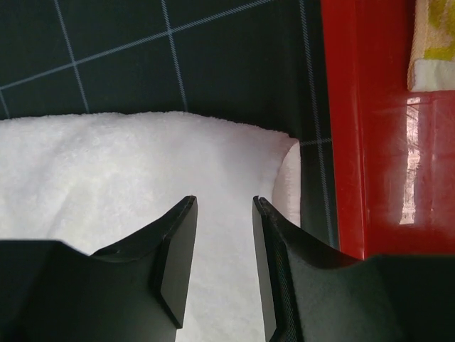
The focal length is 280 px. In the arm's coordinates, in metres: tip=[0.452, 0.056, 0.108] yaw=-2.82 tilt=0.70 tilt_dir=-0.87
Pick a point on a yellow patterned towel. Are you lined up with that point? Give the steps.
Yellow patterned towel: pixel (431, 65)
Spot straight below the gripper: (255, 171)
Offset right in the picture ≈ 0.108 m
Offset up in the picture ≈ 0.076 m
Picture right, in the arm's axes = (cos(yaw), sin(yaw)) = (cos(-2.82), sin(-2.82)) = (-0.949, -0.316)
Picture up, in the arm's axes = (-sin(yaw), cos(yaw)) = (0.316, -0.949)
Move = offset right * picture right + offset up * picture up = 0.108 * (-0.949, -0.316) + 0.076 * (0.316, -0.949) = (-0.078, -0.106) m
Goal = tip + move = (0.452, 0.056) + (-0.078, -0.106) = (0.374, -0.050) m
Distance to move = sqrt((-0.078)^2 + (-0.106)^2) = 0.132 m
Lined up (within 0.02 m)? 0.132 >= 0.02, so no
